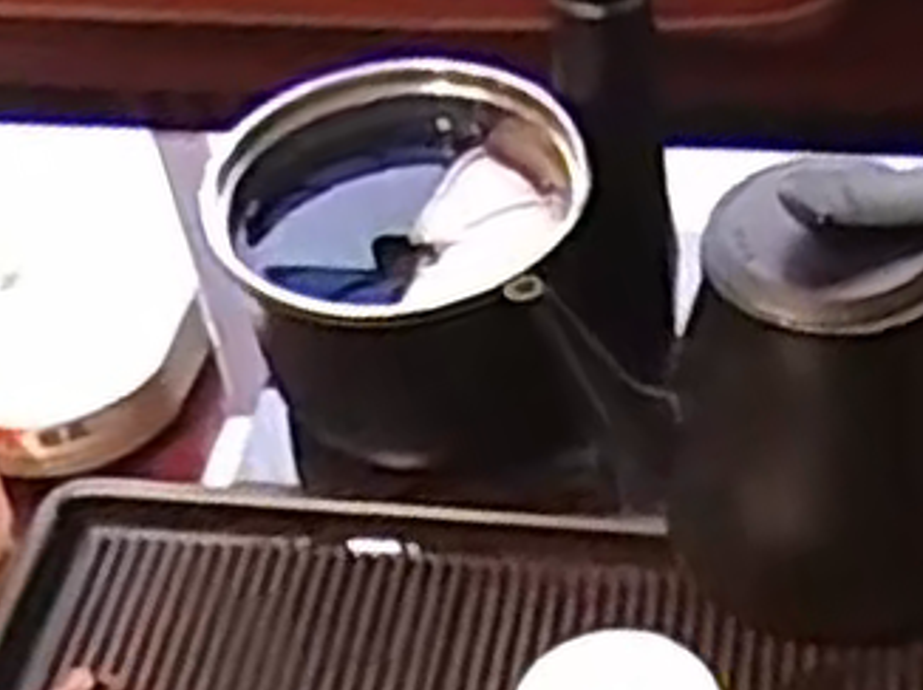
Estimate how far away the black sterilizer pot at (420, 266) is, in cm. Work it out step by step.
Opposite edges: (406, 57), (406, 479)
Actual size ≈ 19.5 cm
Size in the image = 479 − 57 = 422 px
Focal length ≈ 1850 px
Depth = focal length × actual size / size in the image = 1850 × 19.5 / 422 = 85.5 cm
